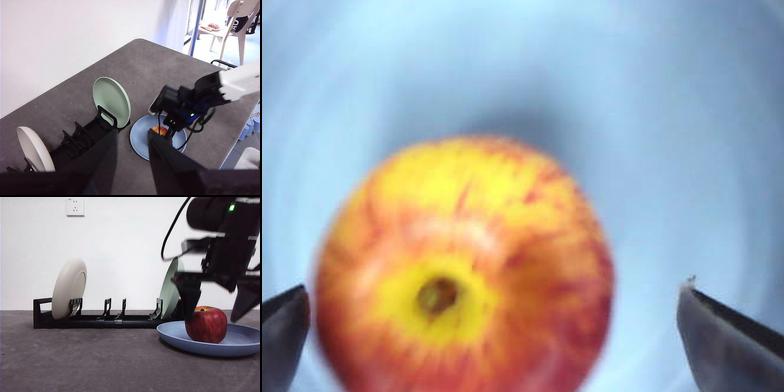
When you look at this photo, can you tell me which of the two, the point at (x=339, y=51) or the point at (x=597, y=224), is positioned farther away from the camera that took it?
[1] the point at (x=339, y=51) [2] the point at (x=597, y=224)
[1] the point at (x=339, y=51)

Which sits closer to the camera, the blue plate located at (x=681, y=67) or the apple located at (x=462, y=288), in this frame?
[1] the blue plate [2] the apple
[2] the apple

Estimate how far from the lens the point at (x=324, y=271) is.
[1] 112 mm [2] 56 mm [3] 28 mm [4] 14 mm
[1] 112 mm

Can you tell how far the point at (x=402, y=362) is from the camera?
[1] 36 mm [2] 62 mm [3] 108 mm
[3] 108 mm

